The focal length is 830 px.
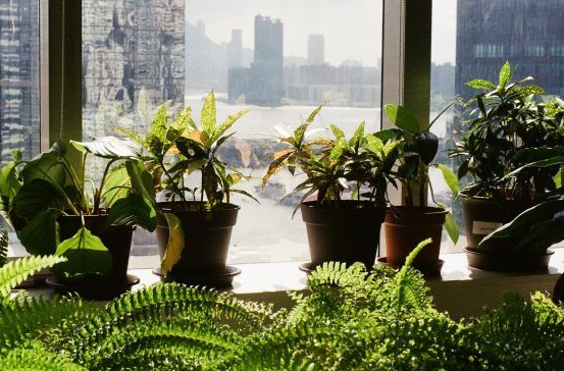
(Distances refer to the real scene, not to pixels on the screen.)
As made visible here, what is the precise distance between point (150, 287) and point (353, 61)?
9.87ft

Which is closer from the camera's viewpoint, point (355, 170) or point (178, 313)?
point (178, 313)

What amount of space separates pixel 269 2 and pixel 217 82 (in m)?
0.38

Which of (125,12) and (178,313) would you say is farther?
(125,12)

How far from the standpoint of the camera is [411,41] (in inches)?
133

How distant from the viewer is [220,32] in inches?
129

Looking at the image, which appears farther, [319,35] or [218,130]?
[319,35]

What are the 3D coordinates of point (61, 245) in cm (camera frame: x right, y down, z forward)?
(-60, 16, 226)

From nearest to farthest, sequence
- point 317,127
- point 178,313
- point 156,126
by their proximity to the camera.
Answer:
point 178,313 < point 156,126 < point 317,127

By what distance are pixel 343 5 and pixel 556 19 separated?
1066 millimetres

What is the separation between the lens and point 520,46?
3.82 meters

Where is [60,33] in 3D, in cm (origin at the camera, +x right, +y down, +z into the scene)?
(-78, -54, 293)

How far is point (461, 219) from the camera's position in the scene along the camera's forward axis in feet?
12.2

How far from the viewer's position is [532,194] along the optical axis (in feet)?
10.6

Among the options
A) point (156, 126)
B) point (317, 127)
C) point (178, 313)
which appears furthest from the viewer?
point (317, 127)

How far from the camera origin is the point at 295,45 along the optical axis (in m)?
3.41

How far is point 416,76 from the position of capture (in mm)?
3399

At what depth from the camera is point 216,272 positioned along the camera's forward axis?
2.82 m

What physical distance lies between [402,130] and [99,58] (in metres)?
1.18

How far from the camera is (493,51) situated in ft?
12.3

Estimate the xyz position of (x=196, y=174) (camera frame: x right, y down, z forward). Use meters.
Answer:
(-0.34, -0.04, 3.28)

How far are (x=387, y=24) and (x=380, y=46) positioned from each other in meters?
0.10

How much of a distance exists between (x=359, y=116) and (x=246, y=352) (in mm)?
3092
